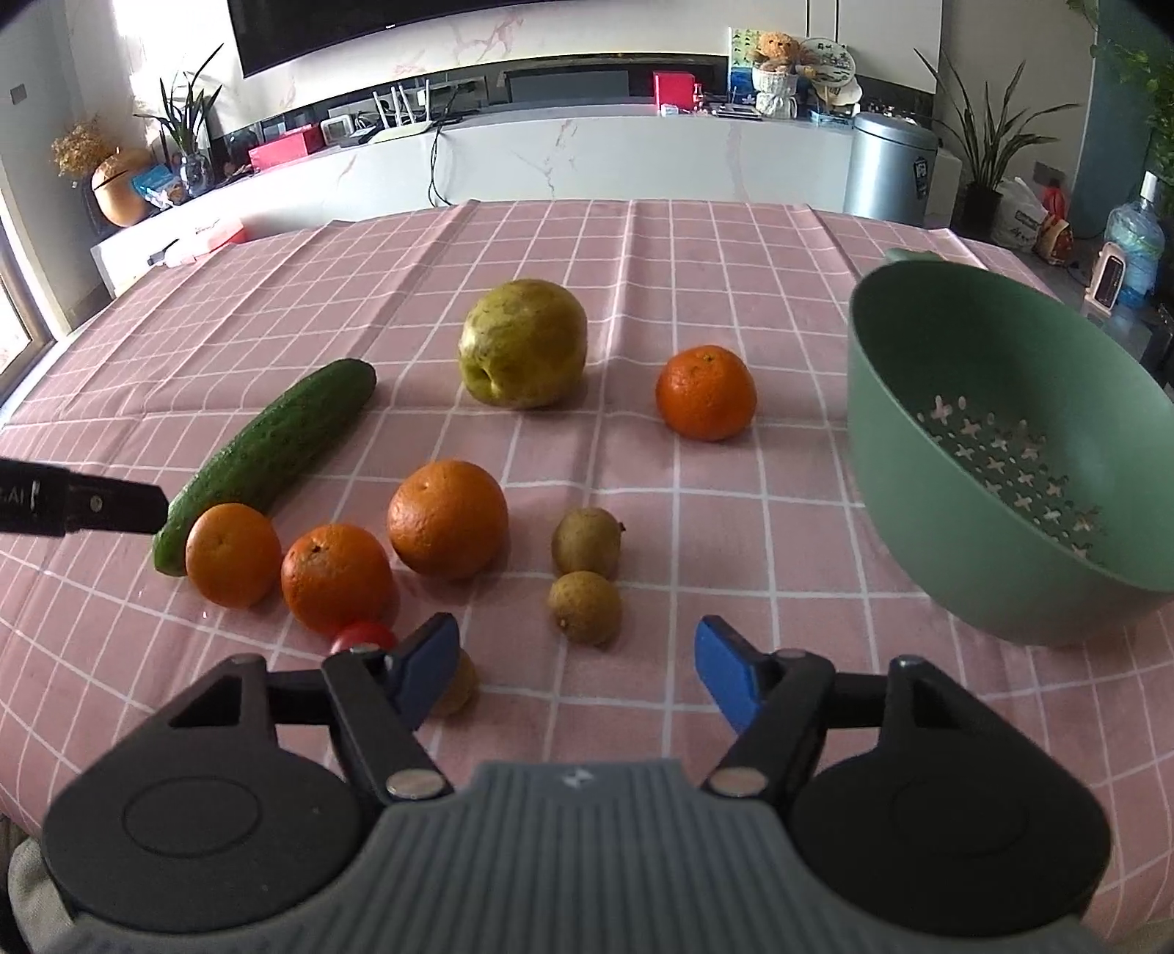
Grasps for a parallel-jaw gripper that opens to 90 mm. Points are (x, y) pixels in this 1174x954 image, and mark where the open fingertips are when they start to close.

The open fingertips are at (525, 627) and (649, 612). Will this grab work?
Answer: Yes

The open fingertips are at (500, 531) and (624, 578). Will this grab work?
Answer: No

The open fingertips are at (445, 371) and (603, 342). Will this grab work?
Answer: Yes

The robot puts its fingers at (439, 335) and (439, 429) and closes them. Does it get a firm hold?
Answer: No

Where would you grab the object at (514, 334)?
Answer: [[434, 375], [614, 336]]

